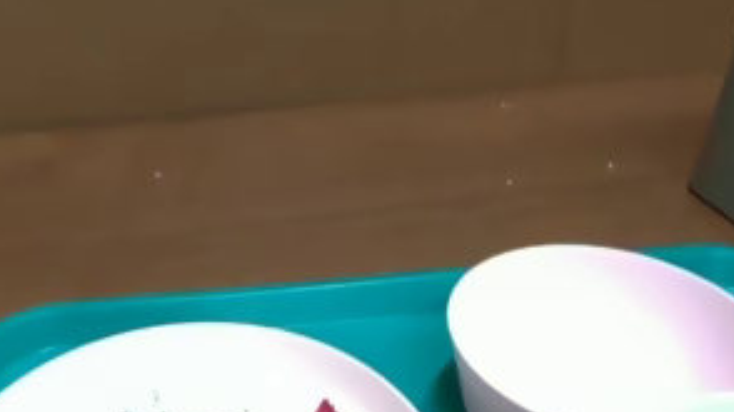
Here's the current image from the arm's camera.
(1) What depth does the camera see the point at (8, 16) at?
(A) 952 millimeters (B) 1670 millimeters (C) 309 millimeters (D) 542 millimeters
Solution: D
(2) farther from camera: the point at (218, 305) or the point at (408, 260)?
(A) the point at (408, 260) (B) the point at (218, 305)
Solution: A
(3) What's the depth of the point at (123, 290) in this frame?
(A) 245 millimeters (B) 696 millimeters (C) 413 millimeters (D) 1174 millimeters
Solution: C
